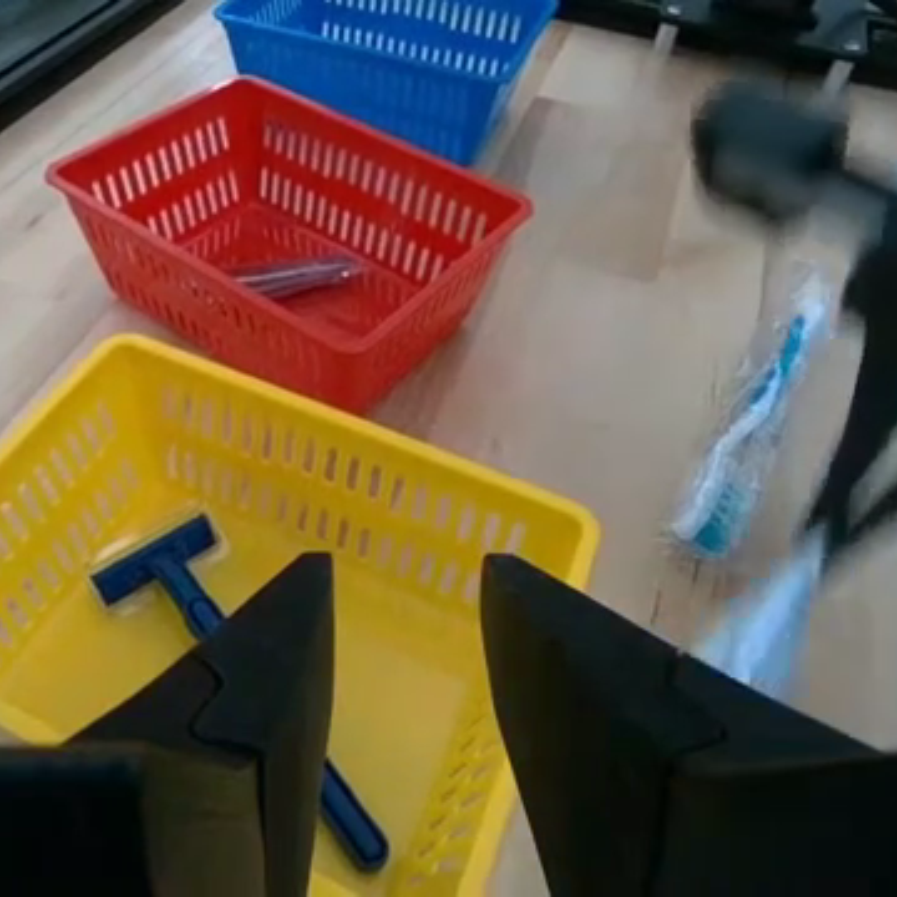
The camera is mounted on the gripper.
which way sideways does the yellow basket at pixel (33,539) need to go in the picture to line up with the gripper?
right
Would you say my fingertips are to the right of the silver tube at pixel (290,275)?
Yes
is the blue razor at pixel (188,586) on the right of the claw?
No
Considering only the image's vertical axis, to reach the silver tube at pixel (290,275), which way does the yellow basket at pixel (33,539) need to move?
up
